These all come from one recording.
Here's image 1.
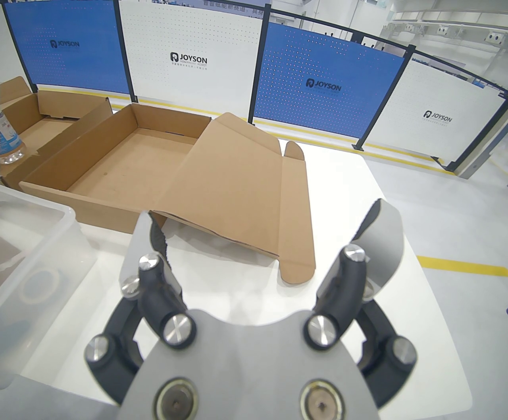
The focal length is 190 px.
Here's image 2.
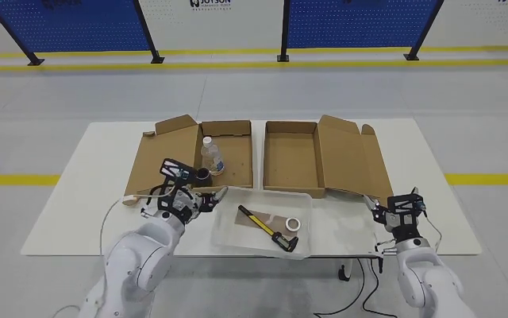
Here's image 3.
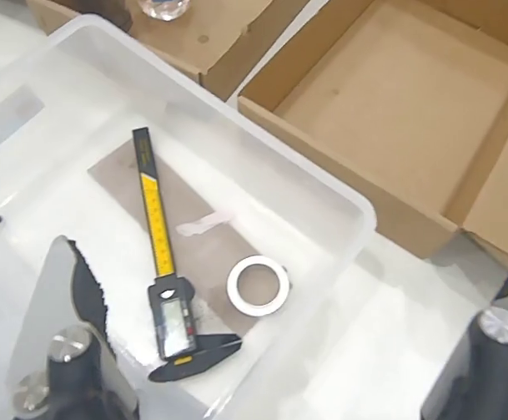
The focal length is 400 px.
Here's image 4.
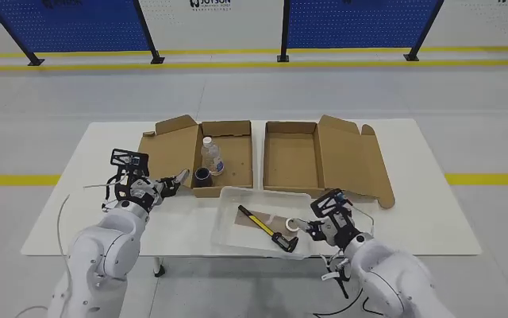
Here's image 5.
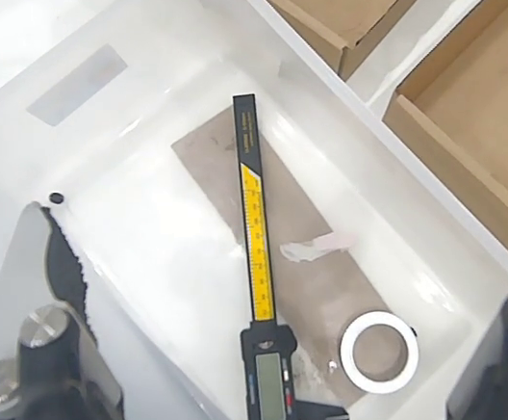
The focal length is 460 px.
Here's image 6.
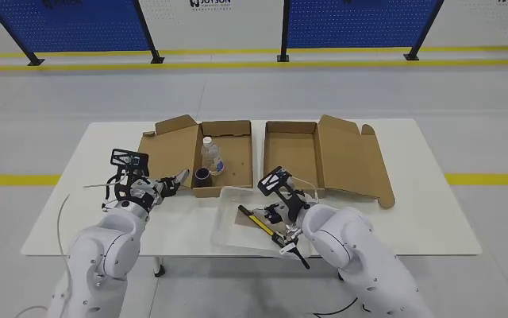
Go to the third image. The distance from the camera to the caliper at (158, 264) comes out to 1.1 feet.
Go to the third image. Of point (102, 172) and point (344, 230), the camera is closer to point (344, 230).
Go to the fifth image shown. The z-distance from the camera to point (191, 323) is 1.0 feet.
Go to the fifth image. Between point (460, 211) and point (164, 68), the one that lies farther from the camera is point (164, 68).
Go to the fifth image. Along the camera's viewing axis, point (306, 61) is 0.8 feet out.
